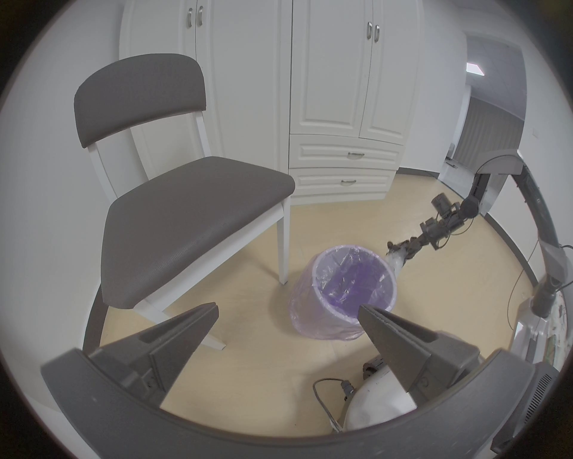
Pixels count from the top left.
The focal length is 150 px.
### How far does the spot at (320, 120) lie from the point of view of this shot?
65.9 cm.

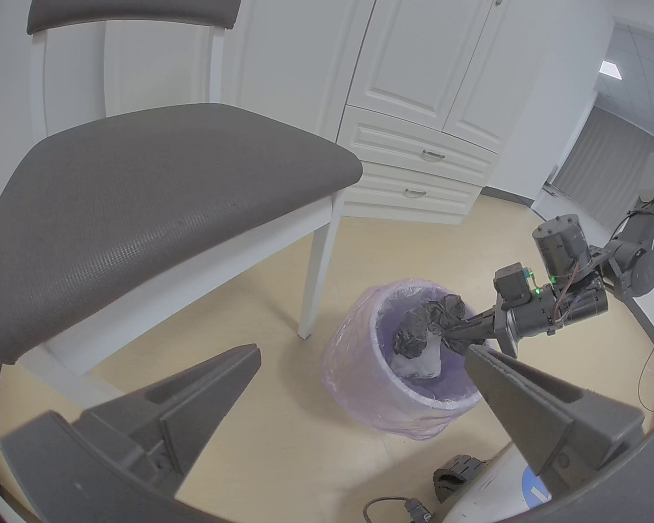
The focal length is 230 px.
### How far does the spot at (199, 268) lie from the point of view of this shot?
17.3 cm.

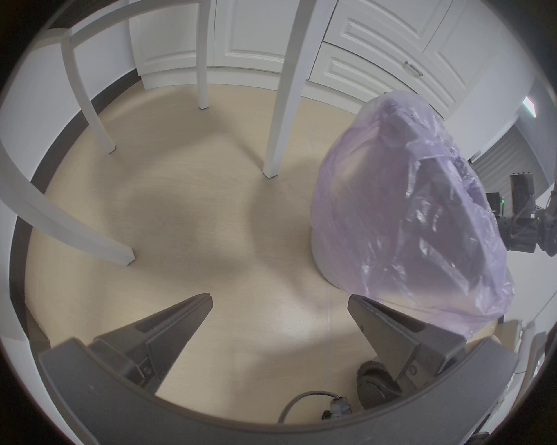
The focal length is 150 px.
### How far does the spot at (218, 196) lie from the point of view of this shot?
28.4 cm.

